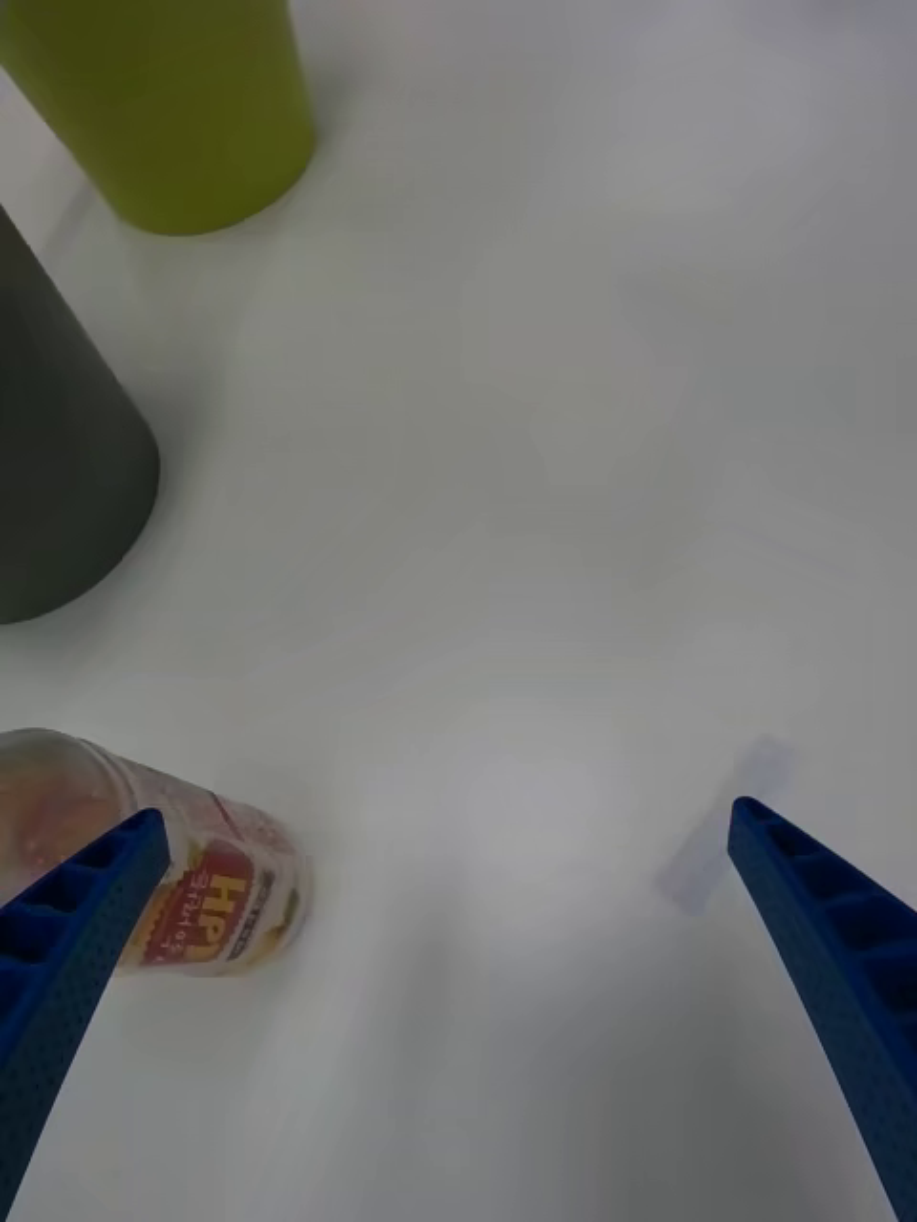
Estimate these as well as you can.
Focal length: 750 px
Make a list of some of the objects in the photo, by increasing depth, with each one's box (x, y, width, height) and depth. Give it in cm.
clear plastic jar: [0, 729, 311, 245], 24.7 cm
dark gray cup: [0, 208, 159, 414], 34.8 cm
green cup: [0, 0, 315, 235], 42.5 cm

